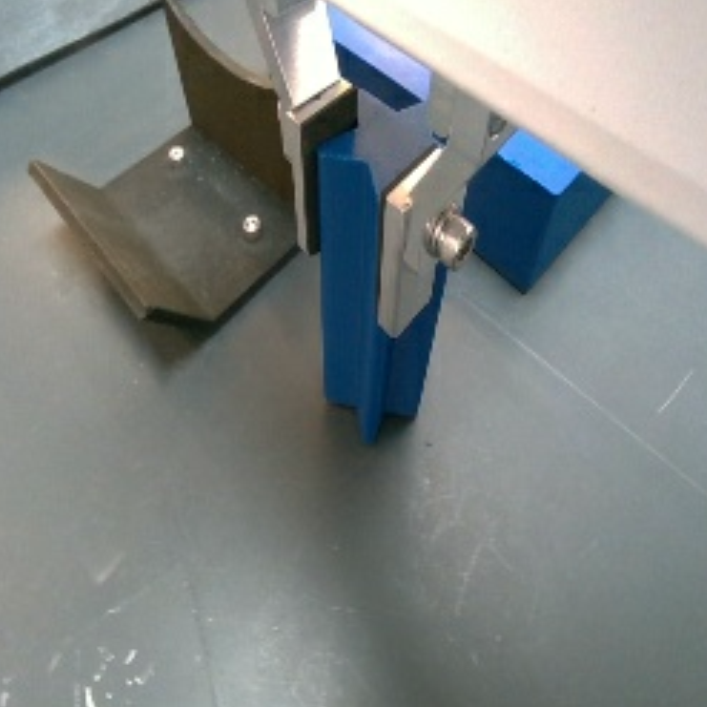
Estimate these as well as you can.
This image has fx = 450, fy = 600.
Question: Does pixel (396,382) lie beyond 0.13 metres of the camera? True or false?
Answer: True.

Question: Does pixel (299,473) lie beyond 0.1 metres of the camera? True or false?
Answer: True.

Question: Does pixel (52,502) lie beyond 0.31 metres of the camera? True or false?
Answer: False.

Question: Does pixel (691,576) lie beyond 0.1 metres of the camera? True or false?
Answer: True.

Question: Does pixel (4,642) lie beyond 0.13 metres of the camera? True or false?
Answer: True.

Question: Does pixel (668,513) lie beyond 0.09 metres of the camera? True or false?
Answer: True.

